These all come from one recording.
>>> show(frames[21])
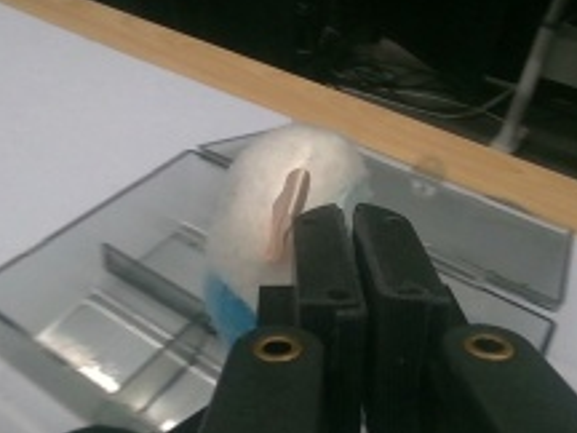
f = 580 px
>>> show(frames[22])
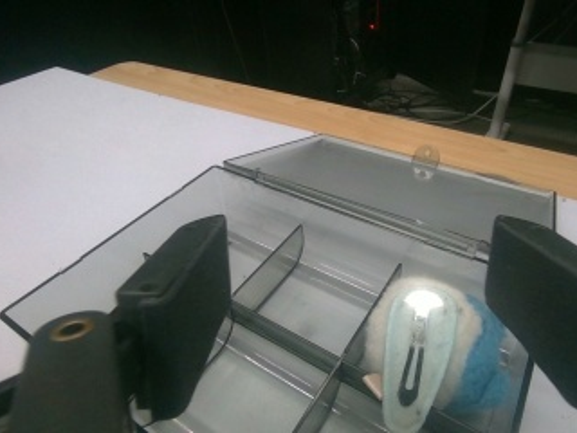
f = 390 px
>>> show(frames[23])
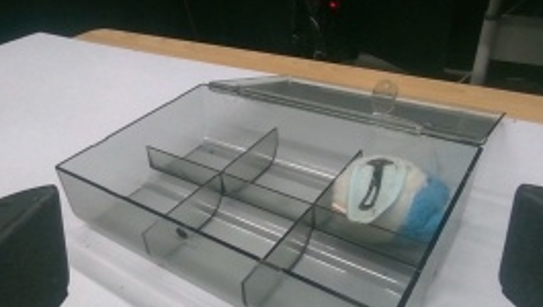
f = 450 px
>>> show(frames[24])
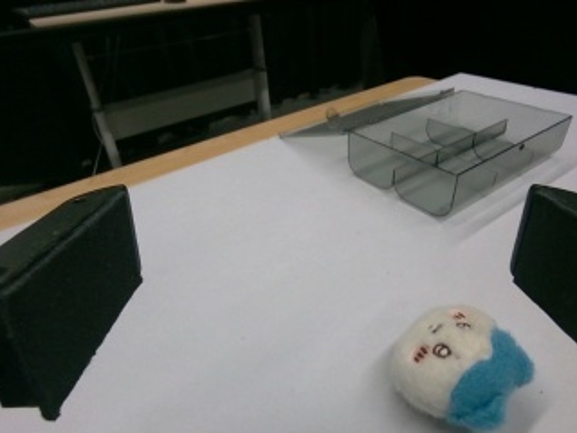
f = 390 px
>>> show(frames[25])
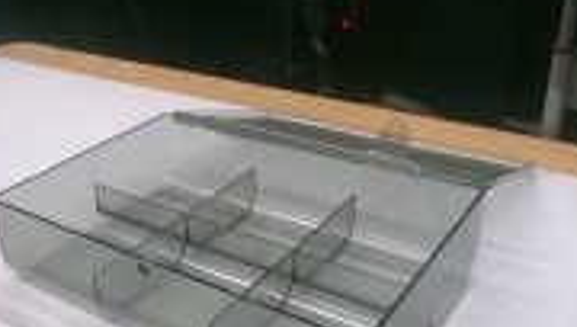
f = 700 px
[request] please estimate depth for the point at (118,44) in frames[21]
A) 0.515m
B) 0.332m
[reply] A
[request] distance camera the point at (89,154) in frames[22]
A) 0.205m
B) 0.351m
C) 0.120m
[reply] B
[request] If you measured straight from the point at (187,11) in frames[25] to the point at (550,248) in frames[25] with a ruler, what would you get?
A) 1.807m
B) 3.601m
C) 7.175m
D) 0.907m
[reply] A
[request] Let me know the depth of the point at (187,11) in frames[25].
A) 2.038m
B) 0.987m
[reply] A
